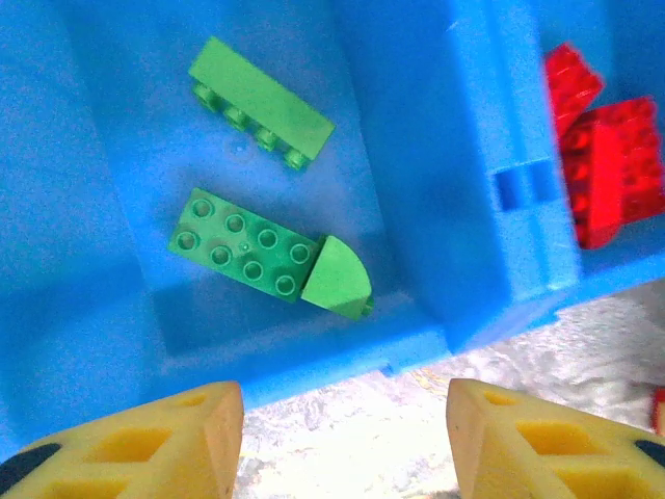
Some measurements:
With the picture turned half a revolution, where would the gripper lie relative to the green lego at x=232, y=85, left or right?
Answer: left
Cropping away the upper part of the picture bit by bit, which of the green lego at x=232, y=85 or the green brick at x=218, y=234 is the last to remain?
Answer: the green brick
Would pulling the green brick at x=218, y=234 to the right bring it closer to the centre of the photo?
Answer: yes
